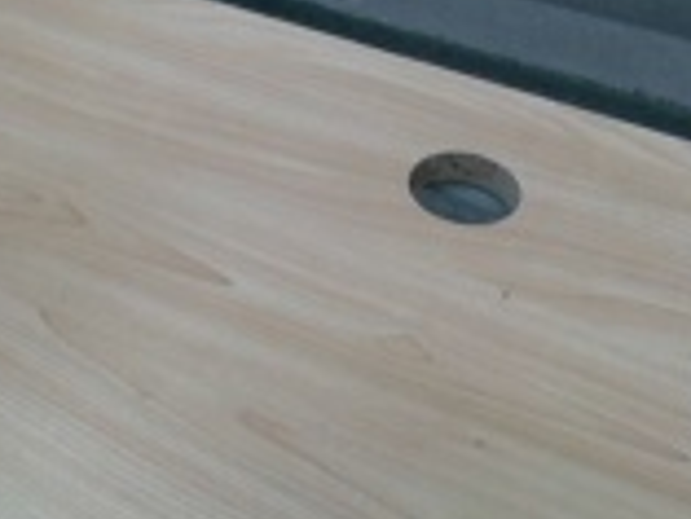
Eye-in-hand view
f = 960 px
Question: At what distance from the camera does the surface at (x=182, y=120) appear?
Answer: 17.7 inches.

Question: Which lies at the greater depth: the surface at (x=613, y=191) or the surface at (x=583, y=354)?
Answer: The surface at (x=613, y=191).

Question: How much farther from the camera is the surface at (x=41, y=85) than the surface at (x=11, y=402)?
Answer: 5.2 inches.

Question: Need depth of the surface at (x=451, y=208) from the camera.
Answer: 16.4 inches.

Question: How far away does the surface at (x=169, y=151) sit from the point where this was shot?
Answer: 17.0 inches.

